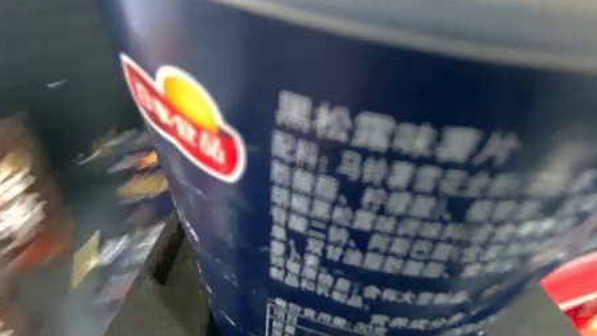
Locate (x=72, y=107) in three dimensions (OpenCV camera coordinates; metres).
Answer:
(-0.246, -0.066, 0.461)

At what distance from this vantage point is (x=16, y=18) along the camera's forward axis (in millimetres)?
395

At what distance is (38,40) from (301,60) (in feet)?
1.54

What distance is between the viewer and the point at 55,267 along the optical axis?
0.40 metres

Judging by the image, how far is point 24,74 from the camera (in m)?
0.42

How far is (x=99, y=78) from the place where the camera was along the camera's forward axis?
45.4 cm

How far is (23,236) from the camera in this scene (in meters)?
0.38

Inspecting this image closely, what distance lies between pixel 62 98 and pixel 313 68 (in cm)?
49.2

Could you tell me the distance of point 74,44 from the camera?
0.43 metres

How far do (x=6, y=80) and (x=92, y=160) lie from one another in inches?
4.85

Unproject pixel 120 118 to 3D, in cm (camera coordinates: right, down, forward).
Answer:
(-20.4, -5.7, 48.8)

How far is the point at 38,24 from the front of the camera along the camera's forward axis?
0.41 m

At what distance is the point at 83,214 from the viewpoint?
453 mm

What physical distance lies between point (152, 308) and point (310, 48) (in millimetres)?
63

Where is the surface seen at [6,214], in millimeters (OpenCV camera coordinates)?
(-256, 40, 365)

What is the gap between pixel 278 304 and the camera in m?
0.06
